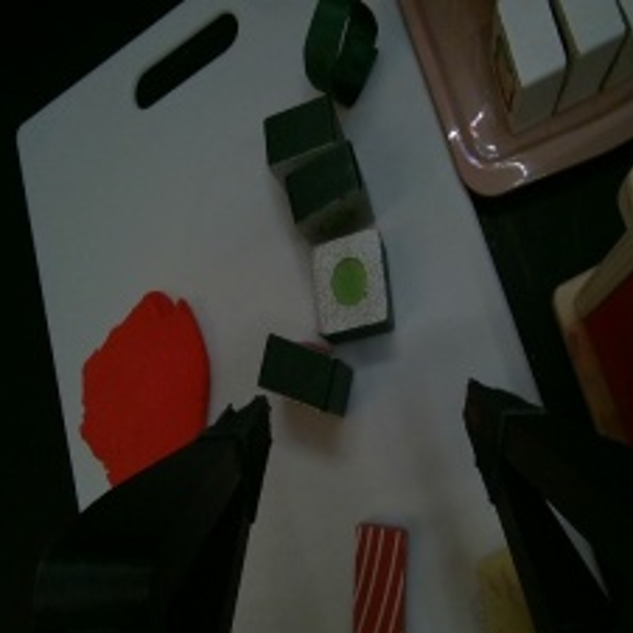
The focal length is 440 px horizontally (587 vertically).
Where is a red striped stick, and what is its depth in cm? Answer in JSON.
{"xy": [376, 595], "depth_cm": 20.8}
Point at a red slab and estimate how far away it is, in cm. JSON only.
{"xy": [144, 379], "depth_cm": 25.3}
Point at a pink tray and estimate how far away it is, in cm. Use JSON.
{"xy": [519, 141], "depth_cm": 22.0}
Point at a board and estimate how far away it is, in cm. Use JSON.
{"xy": [183, 169], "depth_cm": 27.1}
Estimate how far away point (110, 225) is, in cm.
28.0
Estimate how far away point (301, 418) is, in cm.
23.4
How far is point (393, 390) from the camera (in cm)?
22.4
